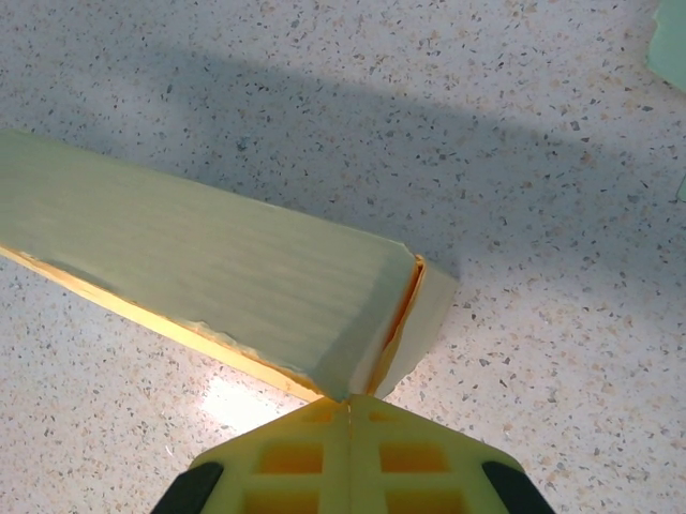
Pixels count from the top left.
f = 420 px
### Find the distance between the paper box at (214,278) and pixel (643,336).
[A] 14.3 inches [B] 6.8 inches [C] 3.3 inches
B

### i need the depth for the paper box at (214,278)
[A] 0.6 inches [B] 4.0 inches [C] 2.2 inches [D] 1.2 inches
B

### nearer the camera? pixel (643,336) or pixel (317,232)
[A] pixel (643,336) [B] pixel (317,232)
B

